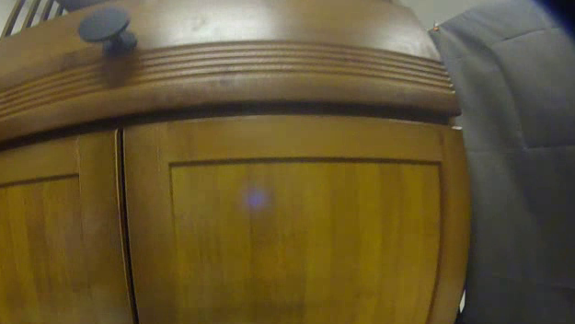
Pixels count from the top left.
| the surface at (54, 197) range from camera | 7 in |
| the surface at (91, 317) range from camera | 6 in |
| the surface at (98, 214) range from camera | 7 in |
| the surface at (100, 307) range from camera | 6 in |
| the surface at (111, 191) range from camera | 7 in |
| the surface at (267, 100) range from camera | 8 in |
